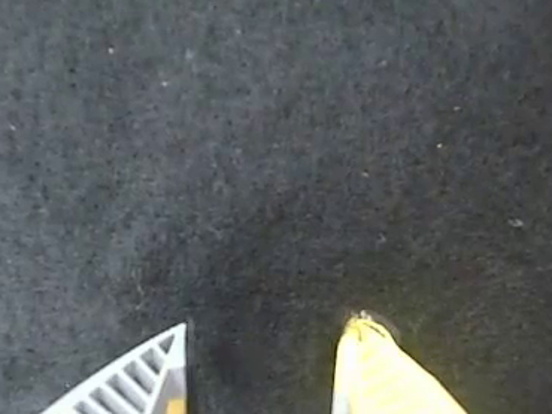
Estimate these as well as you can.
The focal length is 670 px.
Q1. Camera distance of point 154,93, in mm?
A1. 135 millimetres

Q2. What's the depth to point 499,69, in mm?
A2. 130 millimetres

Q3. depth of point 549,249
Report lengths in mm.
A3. 131 millimetres

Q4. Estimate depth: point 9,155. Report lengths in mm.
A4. 139 millimetres

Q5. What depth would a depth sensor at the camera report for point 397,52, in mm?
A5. 131 millimetres

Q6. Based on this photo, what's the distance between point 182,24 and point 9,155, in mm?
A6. 45 millimetres

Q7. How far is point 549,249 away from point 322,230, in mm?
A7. 43 millimetres

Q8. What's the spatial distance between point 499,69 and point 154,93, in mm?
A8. 66 millimetres

